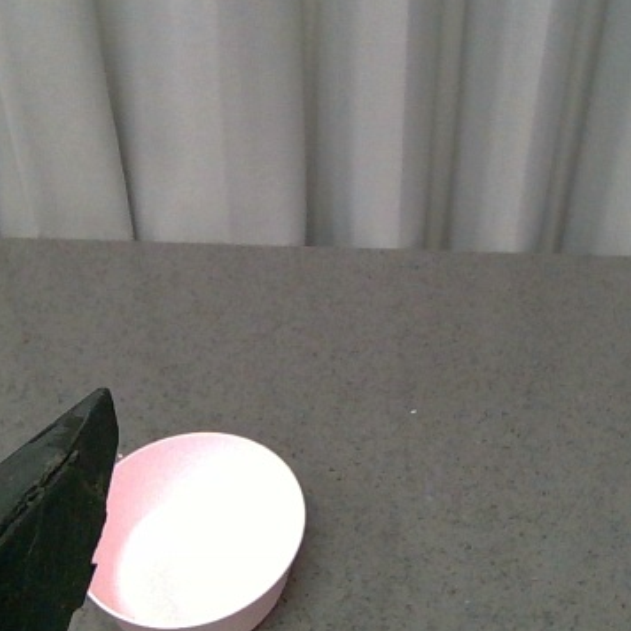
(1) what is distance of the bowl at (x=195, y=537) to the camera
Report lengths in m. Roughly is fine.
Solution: around 0.42 meters
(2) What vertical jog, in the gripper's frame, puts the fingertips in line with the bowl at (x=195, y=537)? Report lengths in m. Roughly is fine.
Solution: 0.29 meters down
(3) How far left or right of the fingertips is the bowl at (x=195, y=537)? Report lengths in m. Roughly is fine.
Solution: 0.09 meters left
